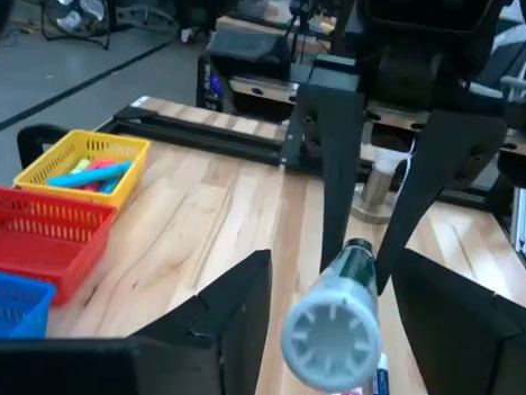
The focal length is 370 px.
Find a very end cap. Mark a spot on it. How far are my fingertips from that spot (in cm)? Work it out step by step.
Where the fingertips would meet: pixel (336, 267), depth: about 11.0 cm
Very end cap: pixel (327, 334), depth: about 7.0 cm
Ahead = object depth - fingertip depth = 7.0 - 11.0 = -4.0 cm
Right of the fingertips: about -0.5 cm
Down from the fingertips: about 0.6 cm
Straight-line distance = sqrt(ahead^2 + right^2 + down^2) = sqrt((-4.0)^2 + (-0.5)^2 + 0.6^2) = 4.1 cm
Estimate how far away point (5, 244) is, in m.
0.407
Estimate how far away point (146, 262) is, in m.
0.431
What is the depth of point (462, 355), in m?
0.070
